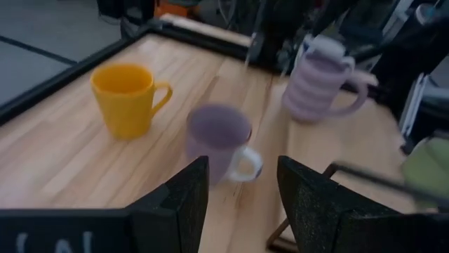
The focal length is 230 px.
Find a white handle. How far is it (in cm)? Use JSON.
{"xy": [257, 164], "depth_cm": 28.9}
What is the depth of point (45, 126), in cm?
36.7
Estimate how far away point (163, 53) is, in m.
0.604
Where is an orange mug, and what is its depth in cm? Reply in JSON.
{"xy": [128, 98], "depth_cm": 31.6}
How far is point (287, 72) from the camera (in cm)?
63.9
